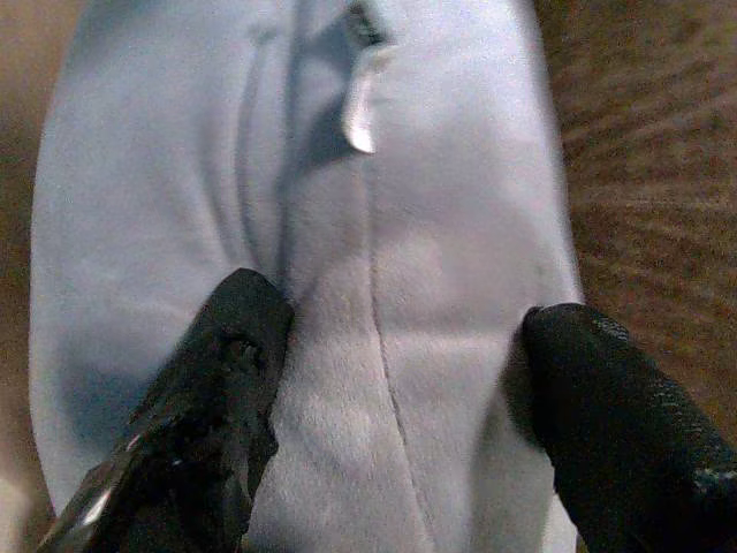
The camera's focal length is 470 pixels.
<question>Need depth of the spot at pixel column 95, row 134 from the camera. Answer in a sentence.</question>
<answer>It's about 112 mm away.</answer>
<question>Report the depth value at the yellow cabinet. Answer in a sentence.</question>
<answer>I'd need a view that shows the yellow cabinet, and this one doesn't.</answer>
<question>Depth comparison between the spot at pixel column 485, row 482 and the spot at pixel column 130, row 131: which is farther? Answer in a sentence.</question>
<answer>My answer is the spot at pixel column 130, row 131.</answer>
